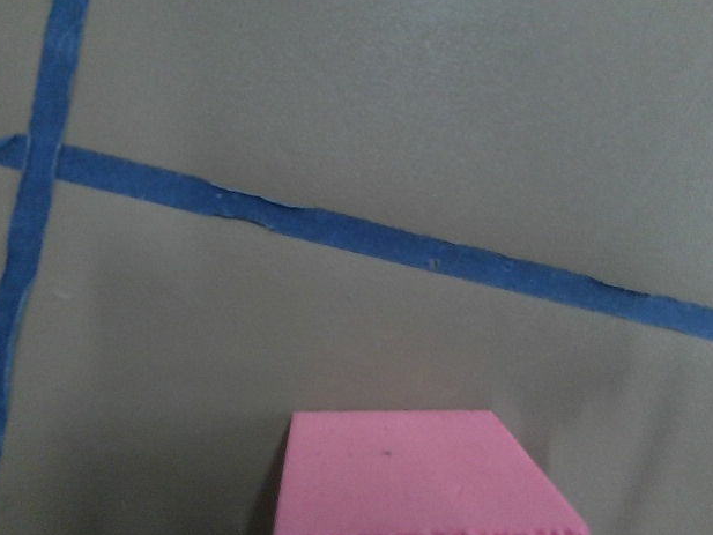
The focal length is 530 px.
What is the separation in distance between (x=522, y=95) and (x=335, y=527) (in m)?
0.123

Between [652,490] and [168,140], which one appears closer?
[168,140]

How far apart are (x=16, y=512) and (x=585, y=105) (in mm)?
207

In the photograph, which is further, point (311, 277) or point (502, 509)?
point (311, 277)

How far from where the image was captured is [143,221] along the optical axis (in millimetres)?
151

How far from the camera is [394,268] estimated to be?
0.515ft

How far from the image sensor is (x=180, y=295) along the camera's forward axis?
0.154 m

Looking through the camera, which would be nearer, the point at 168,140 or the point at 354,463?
the point at 354,463

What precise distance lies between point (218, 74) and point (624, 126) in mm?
117

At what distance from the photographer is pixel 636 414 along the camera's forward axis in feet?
0.550

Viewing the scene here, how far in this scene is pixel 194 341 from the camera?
0.512 feet

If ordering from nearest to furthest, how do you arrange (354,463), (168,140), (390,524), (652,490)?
(390,524)
(354,463)
(168,140)
(652,490)

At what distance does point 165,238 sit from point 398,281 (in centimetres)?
6.8

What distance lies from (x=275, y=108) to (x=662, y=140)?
0.113 m

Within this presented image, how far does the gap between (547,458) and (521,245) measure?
6.8cm

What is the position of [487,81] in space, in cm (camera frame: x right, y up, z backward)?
(3.7, 5.3, -15.2)

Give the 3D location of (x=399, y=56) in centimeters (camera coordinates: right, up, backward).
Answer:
(1.2, 5.9, -15.0)

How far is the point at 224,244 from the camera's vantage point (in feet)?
0.503

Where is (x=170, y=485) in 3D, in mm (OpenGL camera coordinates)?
(-56, -66, -161)

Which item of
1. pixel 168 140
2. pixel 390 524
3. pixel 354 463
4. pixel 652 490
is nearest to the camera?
pixel 390 524

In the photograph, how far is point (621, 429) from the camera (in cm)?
16.8

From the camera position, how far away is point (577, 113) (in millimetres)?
155

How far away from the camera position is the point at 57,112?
146 mm
